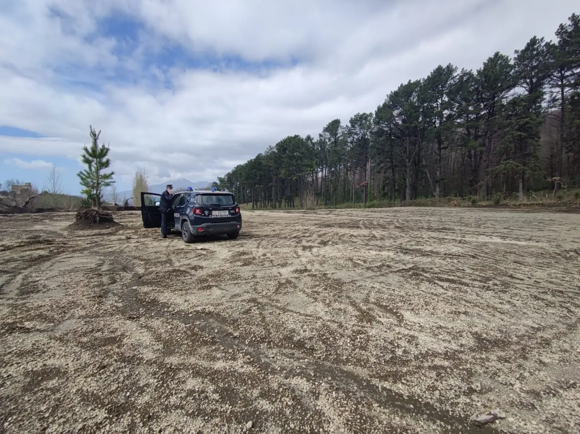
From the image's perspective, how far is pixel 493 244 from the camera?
6.90m

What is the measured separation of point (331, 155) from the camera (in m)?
50.8

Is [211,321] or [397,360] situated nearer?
[397,360]

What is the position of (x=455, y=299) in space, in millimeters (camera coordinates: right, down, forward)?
(2373, 1182, 3535)

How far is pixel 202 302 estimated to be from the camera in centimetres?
350

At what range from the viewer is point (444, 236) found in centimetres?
838

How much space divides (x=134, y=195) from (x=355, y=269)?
38516 millimetres

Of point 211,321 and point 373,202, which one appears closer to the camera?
point 211,321

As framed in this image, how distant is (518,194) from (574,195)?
4.69m

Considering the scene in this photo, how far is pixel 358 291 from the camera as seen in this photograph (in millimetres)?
3865

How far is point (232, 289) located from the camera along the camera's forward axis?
396 cm

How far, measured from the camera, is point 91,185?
15016 mm

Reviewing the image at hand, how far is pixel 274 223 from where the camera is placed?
13570 millimetres

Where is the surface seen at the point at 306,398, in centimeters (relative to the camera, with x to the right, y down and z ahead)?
(13, 136, 185)

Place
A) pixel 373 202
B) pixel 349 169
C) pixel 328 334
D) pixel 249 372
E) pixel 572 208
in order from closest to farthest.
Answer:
pixel 249 372, pixel 328 334, pixel 572 208, pixel 373 202, pixel 349 169

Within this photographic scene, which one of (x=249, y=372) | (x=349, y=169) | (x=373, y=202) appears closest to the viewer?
(x=249, y=372)

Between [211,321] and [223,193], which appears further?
[223,193]

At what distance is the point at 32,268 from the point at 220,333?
530 centimetres

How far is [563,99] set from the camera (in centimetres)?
2638

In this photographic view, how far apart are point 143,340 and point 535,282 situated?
583 cm

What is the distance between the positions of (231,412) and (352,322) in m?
1.68

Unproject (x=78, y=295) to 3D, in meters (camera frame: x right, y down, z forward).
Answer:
(-3.20, 1.20, 3.75)

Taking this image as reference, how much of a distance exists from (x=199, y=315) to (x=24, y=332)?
72.4 inches
